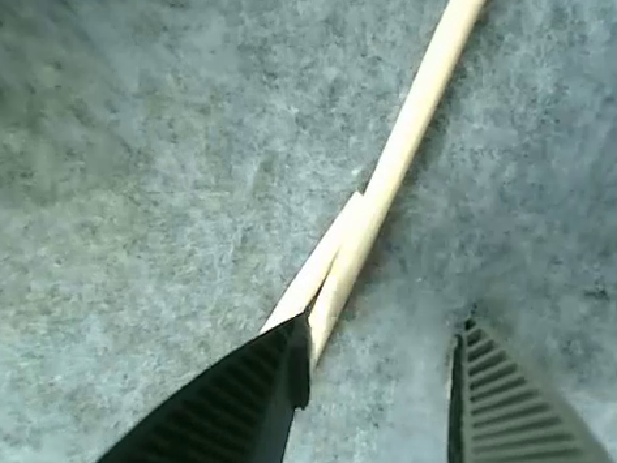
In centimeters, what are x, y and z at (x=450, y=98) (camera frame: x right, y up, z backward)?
(2.8, 2.6, -11.5)

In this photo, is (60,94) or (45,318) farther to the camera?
(45,318)

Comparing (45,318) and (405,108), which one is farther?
(45,318)

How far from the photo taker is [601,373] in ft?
0.465

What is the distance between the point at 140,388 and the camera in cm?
14.8

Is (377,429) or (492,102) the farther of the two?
(377,429)

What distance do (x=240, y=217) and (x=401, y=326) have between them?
1.82 inches

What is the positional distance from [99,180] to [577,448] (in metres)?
0.102

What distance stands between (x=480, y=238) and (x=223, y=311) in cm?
6.1

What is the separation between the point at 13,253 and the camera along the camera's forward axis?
13.4 cm

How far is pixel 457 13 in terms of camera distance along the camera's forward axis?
10.8 centimetres

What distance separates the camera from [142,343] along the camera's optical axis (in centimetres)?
14.3

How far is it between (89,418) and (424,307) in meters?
0.090

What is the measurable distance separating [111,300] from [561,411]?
0.098 metres

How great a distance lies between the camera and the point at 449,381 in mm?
146

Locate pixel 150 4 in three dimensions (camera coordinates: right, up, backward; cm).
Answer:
(-2.9, 4.2, -11.0)

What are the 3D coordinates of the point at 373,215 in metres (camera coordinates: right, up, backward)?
(0.014, 0.003, -0.125)

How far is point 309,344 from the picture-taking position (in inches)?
5.18

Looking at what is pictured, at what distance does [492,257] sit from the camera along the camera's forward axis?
0.428 feet

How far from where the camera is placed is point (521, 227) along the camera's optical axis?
4.99 inches
